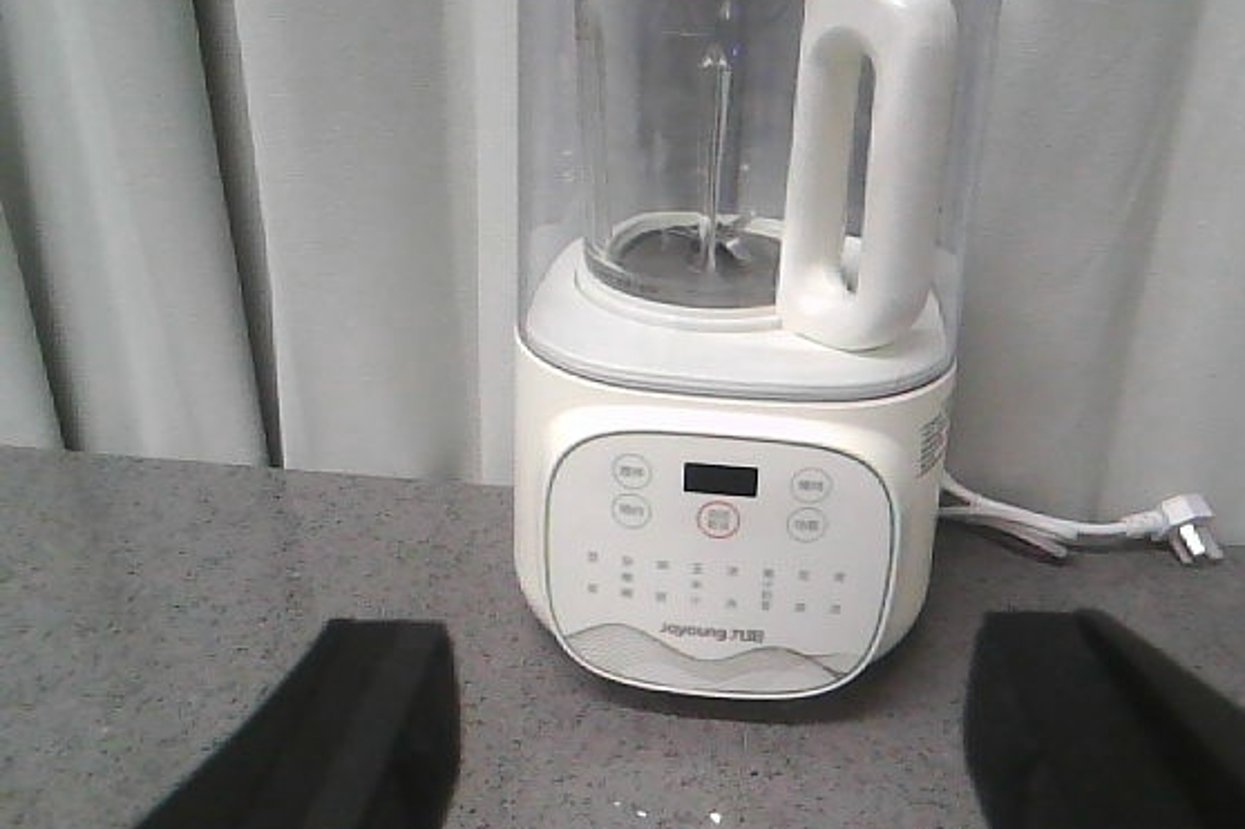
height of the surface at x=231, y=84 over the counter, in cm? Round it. 23 centimetres
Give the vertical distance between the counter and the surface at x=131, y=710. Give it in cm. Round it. 0 centimetres
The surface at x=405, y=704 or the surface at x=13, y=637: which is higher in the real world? The surface at x=405, y=704
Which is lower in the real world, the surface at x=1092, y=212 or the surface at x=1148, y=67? The surface at x=1092, y=212
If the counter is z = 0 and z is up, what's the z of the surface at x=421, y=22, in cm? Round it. 27 centimetres
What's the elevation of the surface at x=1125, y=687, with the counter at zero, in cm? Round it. 30 centimetres
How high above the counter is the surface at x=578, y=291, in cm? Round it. 18 centimetres
